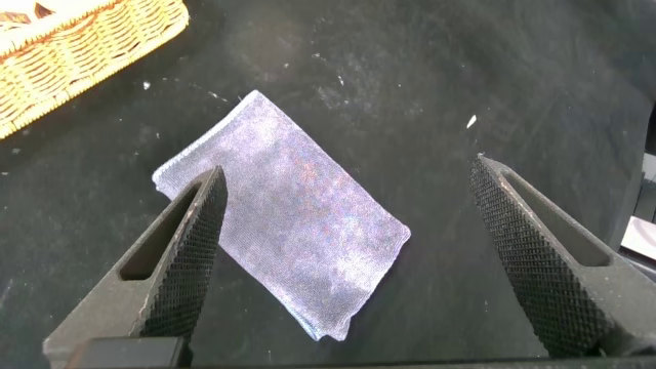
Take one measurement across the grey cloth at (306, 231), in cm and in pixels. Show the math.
Actual span: about 18.0 cm
Edge pixels: (204, 134), (371, 293)
Span in the image = sqrt((371 - 204)^2 + (293 - 134)^2) = 231 px
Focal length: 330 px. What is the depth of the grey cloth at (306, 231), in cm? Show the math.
Depth = focal length * actual span / span in the image = 330 * 18.0 / 231 = 25.7 cm
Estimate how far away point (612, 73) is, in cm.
44.5
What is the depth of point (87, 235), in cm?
22.4
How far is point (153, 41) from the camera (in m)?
0.280
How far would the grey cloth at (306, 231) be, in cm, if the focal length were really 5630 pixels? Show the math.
Depth = focal length * actual span / span in the image = 5630 * 18.0 / 231 = 438.7 cm
